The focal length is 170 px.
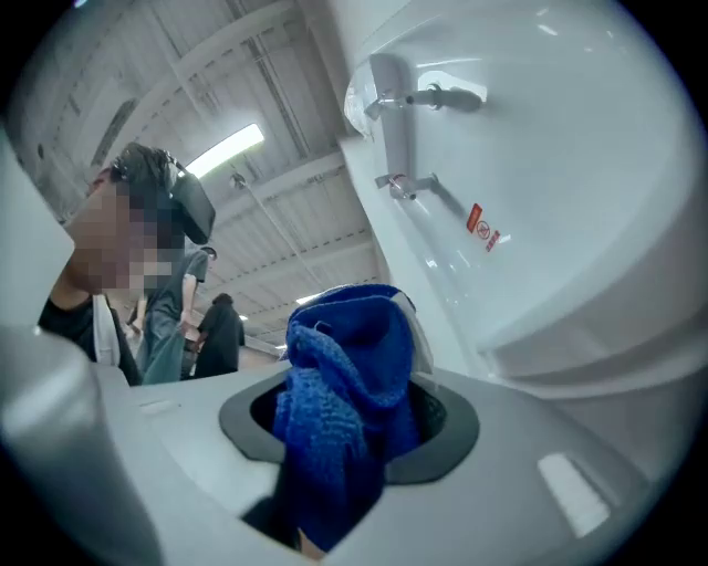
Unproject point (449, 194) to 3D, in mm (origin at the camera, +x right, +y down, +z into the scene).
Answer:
(118, -102, 171)

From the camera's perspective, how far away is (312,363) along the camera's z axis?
0.077m

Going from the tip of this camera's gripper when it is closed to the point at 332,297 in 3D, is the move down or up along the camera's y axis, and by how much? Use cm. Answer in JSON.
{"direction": "up", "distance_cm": 4.1}

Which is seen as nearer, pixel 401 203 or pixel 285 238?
pixel 401 203

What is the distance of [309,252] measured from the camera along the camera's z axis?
3.168 metres

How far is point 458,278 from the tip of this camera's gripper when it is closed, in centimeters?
16.9

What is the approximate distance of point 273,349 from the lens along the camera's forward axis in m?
5.004

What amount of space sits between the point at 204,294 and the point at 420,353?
16.315ft

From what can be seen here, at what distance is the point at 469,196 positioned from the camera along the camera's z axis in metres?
0.140

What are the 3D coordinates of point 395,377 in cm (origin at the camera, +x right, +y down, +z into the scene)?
(2.2, 5.0, 7.5)

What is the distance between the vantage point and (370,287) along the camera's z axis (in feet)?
0.326

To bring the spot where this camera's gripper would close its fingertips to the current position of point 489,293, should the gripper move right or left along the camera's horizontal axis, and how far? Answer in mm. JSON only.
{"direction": "right", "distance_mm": 153}

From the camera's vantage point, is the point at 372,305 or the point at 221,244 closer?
the point at 372,305

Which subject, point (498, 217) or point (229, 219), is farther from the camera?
point (229, 219)

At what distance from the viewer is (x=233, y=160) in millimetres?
1655

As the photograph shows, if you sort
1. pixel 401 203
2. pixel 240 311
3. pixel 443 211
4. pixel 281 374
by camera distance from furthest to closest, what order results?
pixel 240 311, pixel 401 203, pixel 443 211, pixel 281 374

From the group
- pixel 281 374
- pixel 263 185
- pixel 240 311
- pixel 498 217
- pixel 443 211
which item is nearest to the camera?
pixel 281 374

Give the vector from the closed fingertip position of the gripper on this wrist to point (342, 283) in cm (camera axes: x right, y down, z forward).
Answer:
(-23.0, 7.5, 404.4)

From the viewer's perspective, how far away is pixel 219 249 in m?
2.709

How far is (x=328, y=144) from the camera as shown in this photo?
178.4 cm

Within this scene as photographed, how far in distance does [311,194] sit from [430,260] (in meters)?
2.541

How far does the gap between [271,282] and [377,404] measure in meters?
3.953

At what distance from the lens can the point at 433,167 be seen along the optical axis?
182 mm

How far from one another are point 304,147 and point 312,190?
628 millimetres

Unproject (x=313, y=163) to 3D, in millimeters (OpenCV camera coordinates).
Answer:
(-446, -1350, 1700)

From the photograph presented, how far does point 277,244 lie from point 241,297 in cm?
197.5

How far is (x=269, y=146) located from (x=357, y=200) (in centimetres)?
149.7
